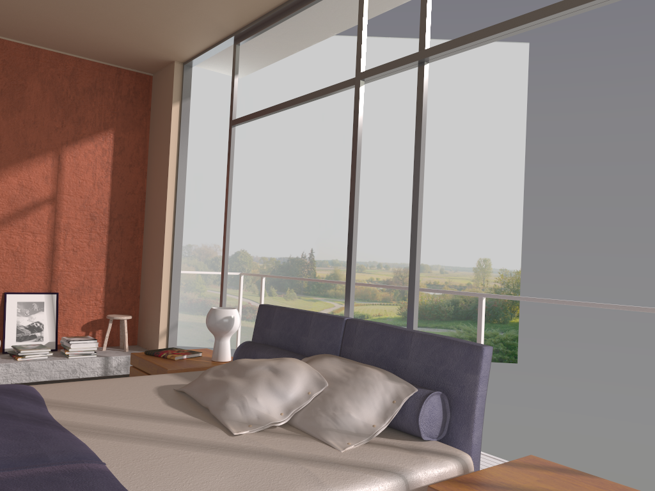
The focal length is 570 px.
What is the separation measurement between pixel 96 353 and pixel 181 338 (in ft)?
57.9

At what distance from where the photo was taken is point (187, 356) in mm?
3710

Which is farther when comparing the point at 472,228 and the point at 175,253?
the point at 472,228

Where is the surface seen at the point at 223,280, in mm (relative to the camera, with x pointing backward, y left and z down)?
(-4848, 888, 303)

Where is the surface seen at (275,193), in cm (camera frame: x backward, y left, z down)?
(-2259, 208, -208)

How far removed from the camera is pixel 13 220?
5261 millimetres

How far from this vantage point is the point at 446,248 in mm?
22344

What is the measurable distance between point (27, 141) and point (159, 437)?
429cm

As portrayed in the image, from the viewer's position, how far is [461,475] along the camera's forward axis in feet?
6.51

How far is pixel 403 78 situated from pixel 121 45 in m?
18.7

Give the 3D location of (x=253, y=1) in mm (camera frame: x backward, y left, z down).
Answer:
(-4239, 552, -1824)

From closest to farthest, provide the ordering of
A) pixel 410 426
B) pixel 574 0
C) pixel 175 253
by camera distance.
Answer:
pixel 410 426 < pixel 574 0 < pixel 175 253

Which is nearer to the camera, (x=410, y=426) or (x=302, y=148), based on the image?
(x=410, y=426)

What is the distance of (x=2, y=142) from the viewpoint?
5202 mm

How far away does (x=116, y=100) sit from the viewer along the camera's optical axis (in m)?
5.83

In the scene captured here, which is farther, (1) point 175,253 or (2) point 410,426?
(1) point 175,253

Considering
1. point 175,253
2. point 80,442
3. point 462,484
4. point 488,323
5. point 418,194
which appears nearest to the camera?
point 462,484

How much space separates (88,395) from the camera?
2615 mm

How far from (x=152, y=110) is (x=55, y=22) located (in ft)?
4.51

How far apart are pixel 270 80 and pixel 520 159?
10.4m

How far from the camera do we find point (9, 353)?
5.14 meters

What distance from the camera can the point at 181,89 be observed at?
223 inches

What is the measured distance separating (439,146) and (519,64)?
4.54 metres
